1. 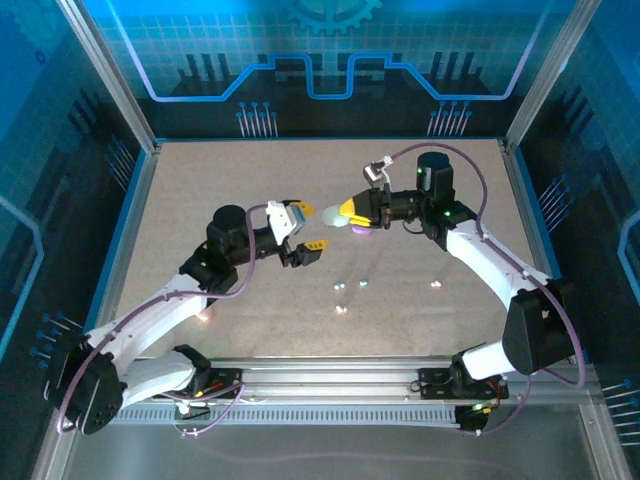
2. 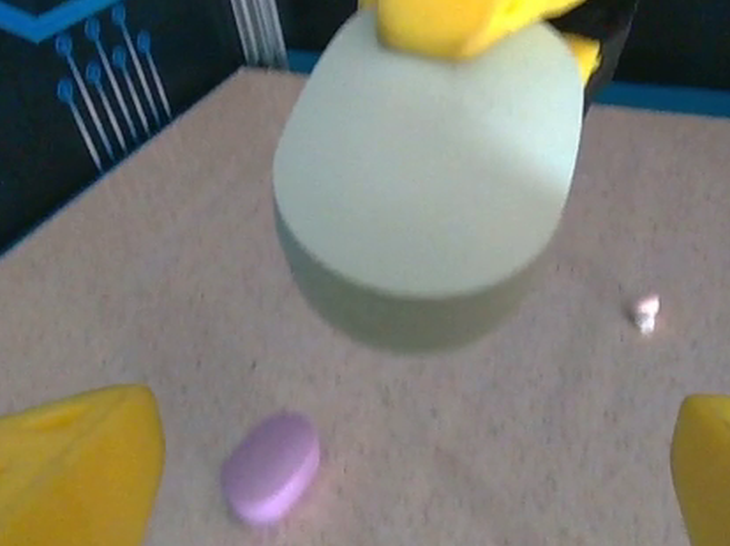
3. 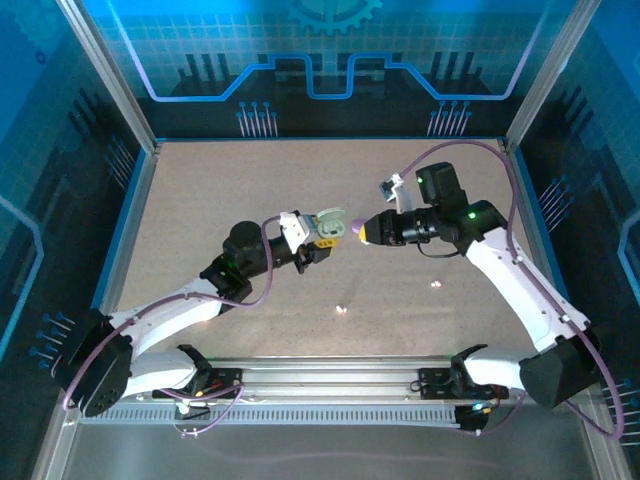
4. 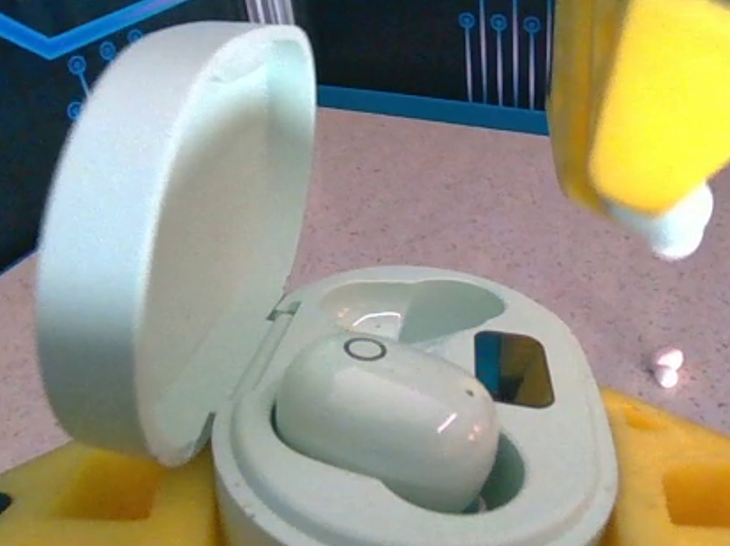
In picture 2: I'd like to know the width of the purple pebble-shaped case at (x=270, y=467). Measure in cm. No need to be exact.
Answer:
6 cm
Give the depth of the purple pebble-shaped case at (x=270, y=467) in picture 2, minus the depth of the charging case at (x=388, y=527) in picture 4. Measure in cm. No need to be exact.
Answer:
31 cm
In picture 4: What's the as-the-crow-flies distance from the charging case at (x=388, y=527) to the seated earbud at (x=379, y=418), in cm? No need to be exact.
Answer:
1 cm
